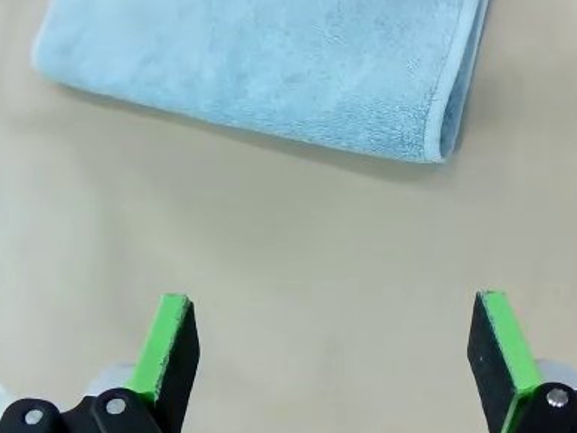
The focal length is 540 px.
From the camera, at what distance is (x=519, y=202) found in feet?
0.814

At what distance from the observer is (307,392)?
325 mm

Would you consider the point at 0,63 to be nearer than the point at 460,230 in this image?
No

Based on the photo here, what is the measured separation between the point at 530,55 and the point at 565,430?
0.202m

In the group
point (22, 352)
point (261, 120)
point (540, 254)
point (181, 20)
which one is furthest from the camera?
point (22, 352)

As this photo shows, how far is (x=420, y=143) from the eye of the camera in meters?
0.250

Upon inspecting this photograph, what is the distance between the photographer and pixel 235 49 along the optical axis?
32.0 centimetres

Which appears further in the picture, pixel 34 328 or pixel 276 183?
pixel 34 328

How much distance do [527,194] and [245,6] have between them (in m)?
0.200

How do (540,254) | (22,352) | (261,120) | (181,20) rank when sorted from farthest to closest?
(22,352)
(181,20)
(261,120)
(540,254)

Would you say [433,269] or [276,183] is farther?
[276,183]

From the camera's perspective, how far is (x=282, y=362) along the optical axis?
13.06 inches

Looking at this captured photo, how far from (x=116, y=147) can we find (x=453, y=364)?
27.7 centimetres

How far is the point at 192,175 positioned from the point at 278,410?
165mm

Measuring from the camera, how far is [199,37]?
0.334 meters

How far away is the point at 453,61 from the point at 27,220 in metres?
0.399

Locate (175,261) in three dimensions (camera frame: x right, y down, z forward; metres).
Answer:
(-0.078, 0.032, 0.368)

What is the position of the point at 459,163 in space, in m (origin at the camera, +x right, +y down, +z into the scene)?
(0.086, -0.026, 0.262)

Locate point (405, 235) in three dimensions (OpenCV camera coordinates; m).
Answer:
(0.062, 0.010, 0.281)

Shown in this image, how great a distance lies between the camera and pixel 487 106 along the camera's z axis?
25.1cm

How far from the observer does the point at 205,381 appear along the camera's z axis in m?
0.368

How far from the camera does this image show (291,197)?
1.032 ft

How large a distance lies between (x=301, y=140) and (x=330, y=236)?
0.057 m
